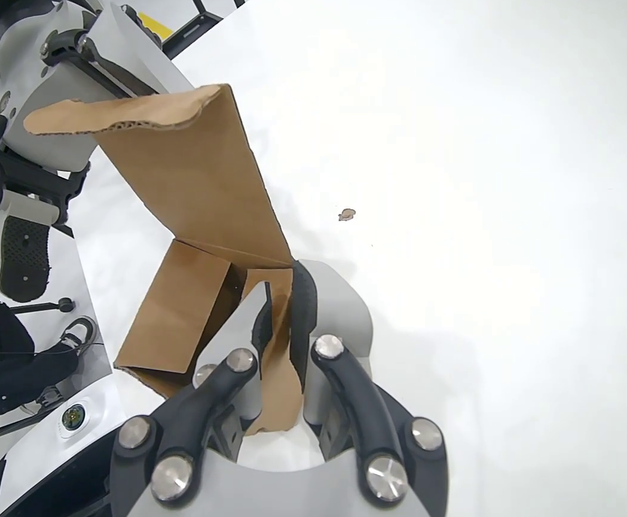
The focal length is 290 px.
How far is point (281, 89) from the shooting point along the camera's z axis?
332mm

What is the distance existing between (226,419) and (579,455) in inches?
7.57

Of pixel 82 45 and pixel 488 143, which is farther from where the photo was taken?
pixel 488 143

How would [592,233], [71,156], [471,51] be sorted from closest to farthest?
[71,156] → [592,233] → [471,51]

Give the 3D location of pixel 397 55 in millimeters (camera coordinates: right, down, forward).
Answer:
(86, -209, 308)

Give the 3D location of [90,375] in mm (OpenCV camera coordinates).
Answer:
(-745, 394, 880)

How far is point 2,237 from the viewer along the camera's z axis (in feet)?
0.39

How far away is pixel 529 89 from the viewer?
252 mm

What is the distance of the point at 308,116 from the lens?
302 mm

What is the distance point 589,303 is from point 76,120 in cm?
26.8

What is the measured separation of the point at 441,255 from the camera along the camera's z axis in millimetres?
211

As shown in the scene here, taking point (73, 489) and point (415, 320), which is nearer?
point (415, 320)

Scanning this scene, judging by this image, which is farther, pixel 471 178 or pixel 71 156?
pixel 471 178

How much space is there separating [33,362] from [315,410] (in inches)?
42.43

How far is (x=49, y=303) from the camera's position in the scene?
1.00 meters

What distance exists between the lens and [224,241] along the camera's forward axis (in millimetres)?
147

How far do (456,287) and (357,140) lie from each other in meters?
0.16

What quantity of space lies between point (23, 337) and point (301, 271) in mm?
1126

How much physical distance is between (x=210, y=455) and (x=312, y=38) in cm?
43.2

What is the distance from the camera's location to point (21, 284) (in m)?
0.12

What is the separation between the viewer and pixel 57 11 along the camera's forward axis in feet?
0.40

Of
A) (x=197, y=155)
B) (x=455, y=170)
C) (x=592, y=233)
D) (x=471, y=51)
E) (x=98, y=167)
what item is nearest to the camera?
(x=197, y=155)

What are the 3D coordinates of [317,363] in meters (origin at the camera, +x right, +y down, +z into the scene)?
(0.000, 0.030, 0.078)
